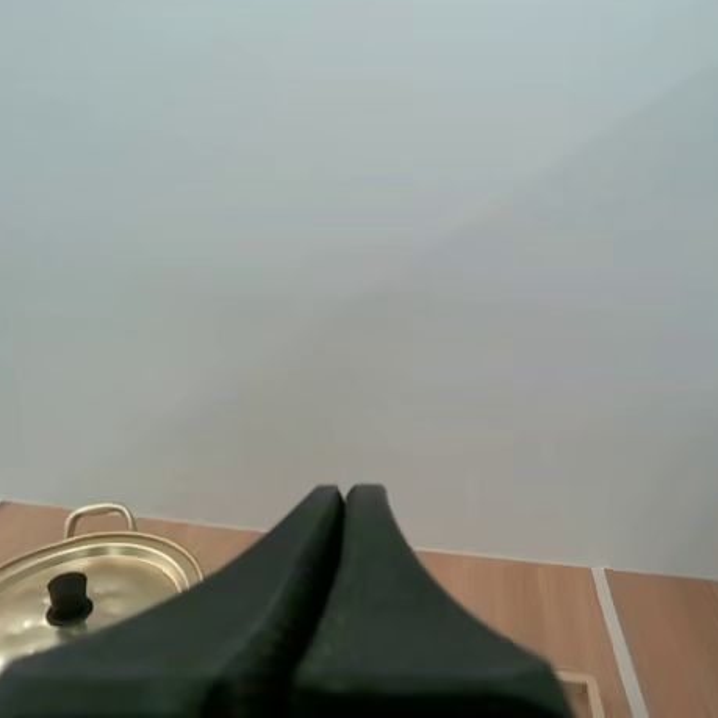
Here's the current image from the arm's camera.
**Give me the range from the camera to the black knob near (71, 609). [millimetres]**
393 millimetres.

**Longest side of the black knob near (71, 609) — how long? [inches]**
1.3 inches.

